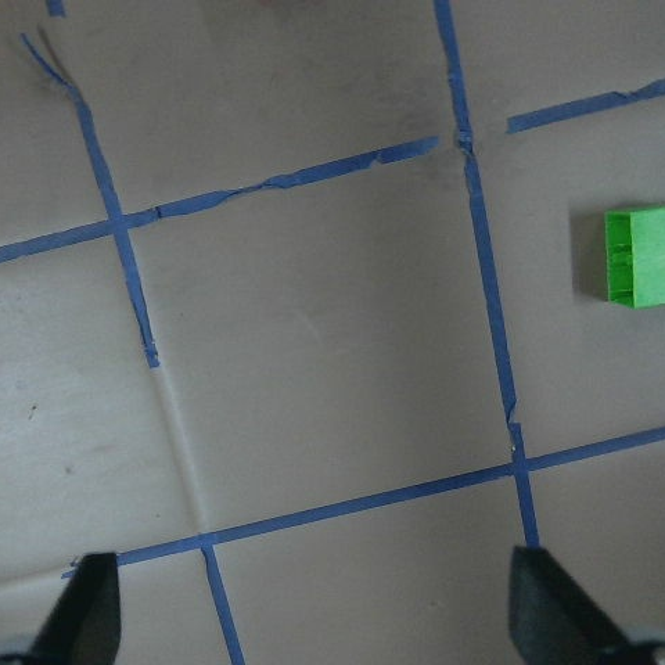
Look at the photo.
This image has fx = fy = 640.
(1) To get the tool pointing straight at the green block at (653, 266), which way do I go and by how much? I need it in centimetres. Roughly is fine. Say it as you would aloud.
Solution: Twenty-four centimetres to the right, then seven centimetres up.
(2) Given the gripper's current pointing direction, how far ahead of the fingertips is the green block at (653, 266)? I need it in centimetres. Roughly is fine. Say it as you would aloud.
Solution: Twenty-six centimetres.
